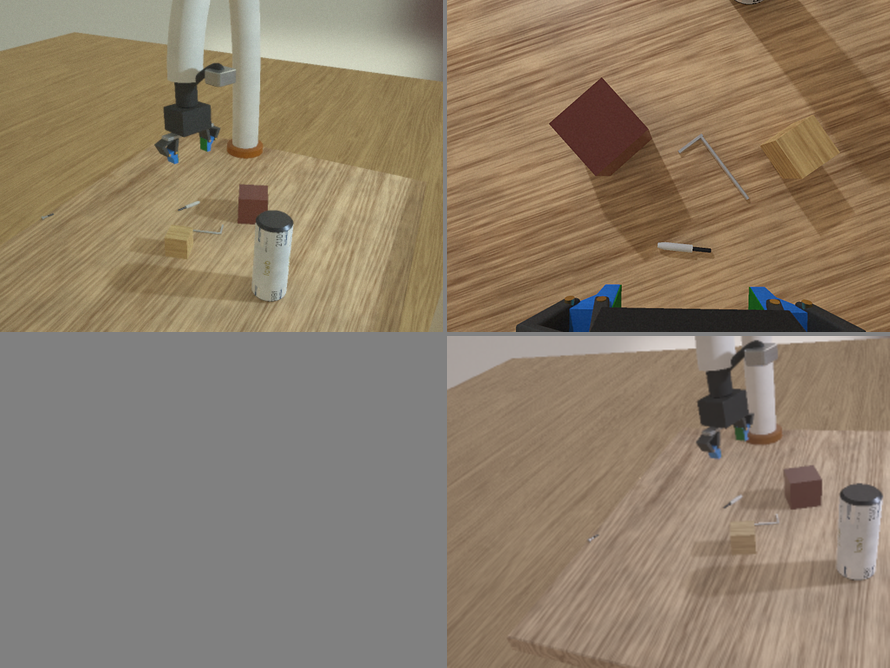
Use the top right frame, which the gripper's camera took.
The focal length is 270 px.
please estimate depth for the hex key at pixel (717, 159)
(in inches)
Around 10.3 inches.
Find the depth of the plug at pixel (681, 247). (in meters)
Around 0.255 meters.
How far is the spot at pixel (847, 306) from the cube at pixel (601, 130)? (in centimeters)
Around 28.1 centimeters.
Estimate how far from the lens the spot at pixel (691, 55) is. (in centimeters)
Around 27.0 centimeters.
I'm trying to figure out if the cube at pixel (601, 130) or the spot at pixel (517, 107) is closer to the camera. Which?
The cube at pixel (601, 130).
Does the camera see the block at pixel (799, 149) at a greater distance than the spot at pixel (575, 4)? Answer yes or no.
No.
